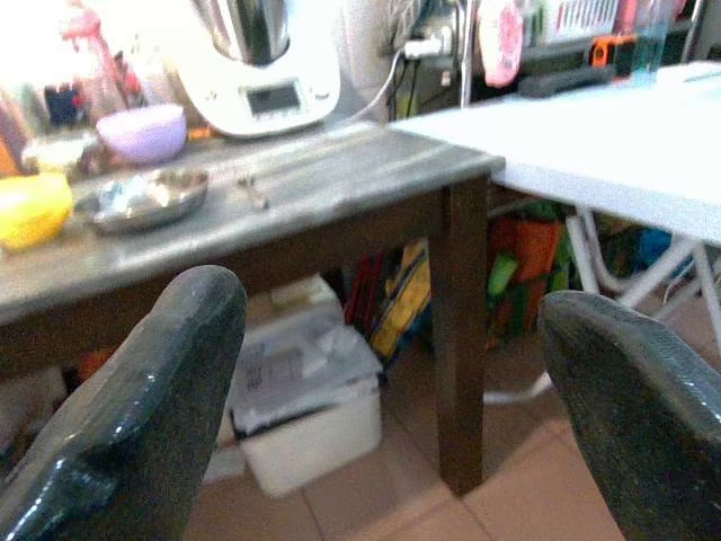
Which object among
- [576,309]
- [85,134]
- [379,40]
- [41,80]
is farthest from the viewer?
[379,40]

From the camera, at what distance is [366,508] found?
36.62 inches

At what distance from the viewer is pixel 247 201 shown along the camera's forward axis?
54.1 cm

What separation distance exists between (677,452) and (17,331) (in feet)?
1.684

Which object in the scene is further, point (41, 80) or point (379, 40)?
point (379, 40)

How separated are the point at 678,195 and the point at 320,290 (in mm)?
830

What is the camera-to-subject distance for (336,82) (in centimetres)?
85.4

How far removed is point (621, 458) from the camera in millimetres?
74

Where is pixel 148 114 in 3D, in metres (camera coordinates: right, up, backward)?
(-0.368, 0.262, -0.778)

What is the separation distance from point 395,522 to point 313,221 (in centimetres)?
70.1

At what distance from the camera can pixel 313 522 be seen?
0.917 m

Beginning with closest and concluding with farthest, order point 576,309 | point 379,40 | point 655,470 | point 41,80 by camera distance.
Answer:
point 655,470, point 576,309, point 41,80, point 379,40

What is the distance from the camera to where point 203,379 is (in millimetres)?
76

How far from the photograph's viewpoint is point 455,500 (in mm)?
922

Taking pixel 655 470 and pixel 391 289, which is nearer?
pixel 655 470

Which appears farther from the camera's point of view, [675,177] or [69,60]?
[69,60]

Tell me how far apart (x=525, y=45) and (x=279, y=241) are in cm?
78.3

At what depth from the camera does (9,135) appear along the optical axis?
858 millimetres

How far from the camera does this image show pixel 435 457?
3.346 feet

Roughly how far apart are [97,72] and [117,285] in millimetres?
547

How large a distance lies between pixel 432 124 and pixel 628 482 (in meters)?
0.779

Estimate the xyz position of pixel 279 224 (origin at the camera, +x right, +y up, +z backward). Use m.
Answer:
(-0.086, 0.044, -0.472)

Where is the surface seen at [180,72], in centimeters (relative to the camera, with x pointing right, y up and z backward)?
(-32.1, 34.4, -80.2)
